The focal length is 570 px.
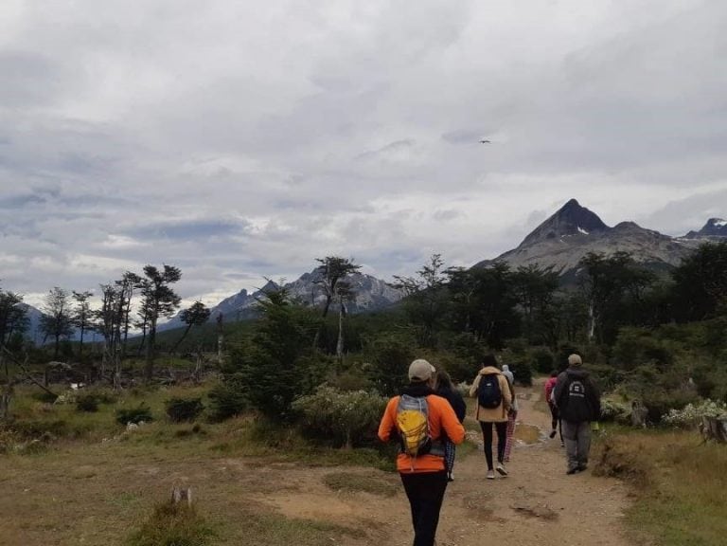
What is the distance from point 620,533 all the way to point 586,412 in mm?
2580

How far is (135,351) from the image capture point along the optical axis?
77.4 m

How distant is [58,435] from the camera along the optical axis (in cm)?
1619

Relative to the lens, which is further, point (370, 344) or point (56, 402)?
point (56, 402)

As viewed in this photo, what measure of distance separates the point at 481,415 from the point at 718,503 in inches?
128

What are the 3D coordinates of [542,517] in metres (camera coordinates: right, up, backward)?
(2.32, -3.15, -7.39)

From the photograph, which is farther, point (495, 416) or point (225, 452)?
point (225, 452)

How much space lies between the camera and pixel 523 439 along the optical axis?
13.9 m

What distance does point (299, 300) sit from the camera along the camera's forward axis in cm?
1395

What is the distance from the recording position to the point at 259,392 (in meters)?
11.7

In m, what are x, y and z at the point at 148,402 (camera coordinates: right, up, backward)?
(-9.35, -5.61, -24.81)

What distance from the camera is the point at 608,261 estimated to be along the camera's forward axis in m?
57.4

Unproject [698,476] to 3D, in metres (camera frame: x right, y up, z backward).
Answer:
(4.81, -2.92, -8.21)

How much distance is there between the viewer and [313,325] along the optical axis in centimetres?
1318

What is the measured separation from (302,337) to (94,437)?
779 cm

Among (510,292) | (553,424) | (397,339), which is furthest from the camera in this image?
(510,292)

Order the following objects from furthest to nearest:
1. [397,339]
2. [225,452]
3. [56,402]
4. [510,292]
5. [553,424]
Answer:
1. [510,292]
2. [56,402]
3. [397,339]
4. [553,424]
5. [225,452]

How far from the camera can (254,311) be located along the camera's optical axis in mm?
13523

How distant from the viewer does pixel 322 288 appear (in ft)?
151

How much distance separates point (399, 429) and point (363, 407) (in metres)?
6.12

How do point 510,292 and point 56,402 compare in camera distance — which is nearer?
point 56,402

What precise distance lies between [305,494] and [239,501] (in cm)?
104

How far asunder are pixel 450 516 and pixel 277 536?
2451 millimetres
